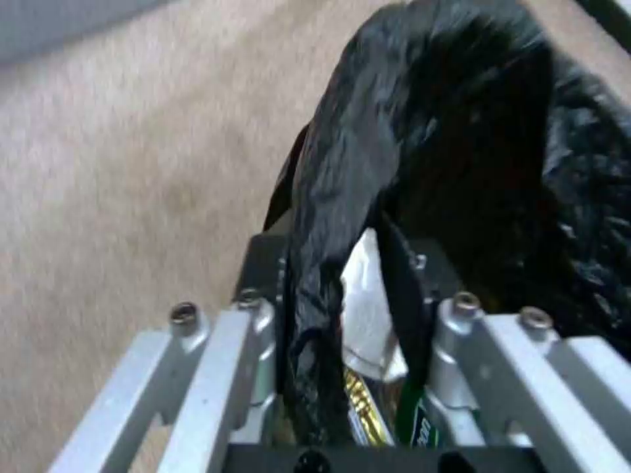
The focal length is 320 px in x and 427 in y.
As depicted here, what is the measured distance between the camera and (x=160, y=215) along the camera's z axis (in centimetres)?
37.6

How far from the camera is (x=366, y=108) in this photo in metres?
0.122

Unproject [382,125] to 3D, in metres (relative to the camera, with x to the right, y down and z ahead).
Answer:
(0.025, -0.031, 0.121)

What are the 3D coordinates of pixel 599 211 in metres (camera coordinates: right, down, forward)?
(0.162, -0.010, 0.182)

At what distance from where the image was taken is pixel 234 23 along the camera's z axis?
0.466 m

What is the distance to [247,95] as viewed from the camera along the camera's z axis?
1.481 feet

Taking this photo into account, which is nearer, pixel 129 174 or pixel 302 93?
pixel 129 174

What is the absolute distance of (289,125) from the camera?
1.503 ft

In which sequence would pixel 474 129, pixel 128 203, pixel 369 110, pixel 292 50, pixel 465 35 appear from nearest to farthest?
pixel 369 110, pixel 465 35, pixel 474 129, pixel 128 203, pixel 292 50

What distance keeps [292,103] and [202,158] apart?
14.4 cm

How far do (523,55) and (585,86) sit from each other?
0.035 metres

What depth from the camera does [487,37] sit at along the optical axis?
6.15 inches

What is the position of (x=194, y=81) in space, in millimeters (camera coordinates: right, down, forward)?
(-168, -159, 438)

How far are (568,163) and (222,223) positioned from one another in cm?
34.0

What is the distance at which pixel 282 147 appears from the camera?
44.5cm

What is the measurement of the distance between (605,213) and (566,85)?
61mm

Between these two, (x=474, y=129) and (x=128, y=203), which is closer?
(x=474, y=129)

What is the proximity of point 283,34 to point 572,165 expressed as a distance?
0.428m

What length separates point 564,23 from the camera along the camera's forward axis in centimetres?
80.4

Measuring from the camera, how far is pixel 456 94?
16.9cm

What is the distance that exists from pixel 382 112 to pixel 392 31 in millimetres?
33

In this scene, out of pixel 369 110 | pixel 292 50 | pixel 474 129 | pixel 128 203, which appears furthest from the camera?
pixel 292 50

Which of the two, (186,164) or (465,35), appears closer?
(465,35)
